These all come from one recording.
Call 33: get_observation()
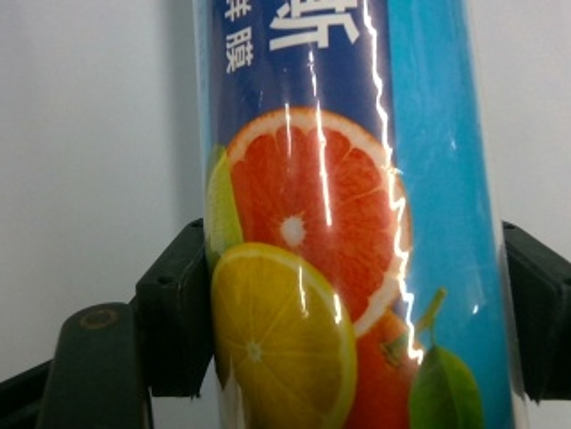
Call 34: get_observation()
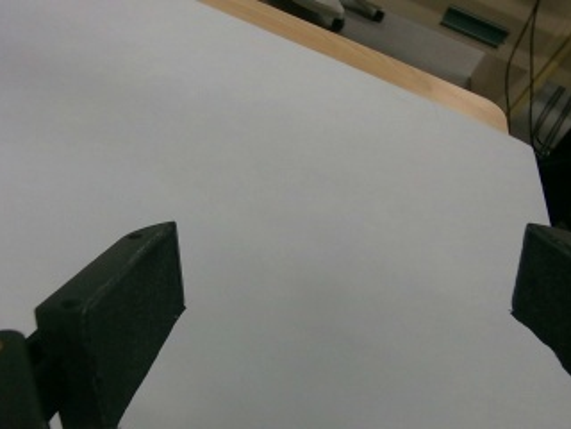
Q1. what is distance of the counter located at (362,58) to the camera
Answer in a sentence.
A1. The range from the camera to the counter located at (362,58) is 38.6cm.

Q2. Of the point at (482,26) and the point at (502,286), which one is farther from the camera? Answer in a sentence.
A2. Looking at the point at (502,286) and the point at (482,26), the one further back is the point at (482,26).

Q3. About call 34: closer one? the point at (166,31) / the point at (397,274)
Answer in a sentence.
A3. Of the point at (166,31) and the point at (397,274), the one in front from the camera's view is the point at (397,274).

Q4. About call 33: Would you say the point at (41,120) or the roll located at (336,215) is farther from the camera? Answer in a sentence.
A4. From the camera's viewpoint, the farther of the point at (41,120) and the roll located at (336,215) is the point at (41,120).

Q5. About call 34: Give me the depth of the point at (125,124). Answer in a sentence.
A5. Relative to the camera, the point at (125,124) sits at a depth of 23.4cm.

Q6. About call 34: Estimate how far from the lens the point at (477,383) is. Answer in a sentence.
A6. The camera sees the point at (477,383) at a depth of 18.1cm.

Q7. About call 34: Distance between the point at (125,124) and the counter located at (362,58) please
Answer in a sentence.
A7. The segment joining the point at (125,124) and the counter located at (362,58) has a length of 25.3cm.

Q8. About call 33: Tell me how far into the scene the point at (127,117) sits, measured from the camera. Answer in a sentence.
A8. In camera coordinates, the point at (127,117) has a depth of 12.4cm.

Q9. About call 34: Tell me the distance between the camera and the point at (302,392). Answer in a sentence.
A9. The estimated depth of the point at (302,392) from the camera is 16.1cm.

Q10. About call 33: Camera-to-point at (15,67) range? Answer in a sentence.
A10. The camera is separated from the point at (15,67) by 11.9cm.

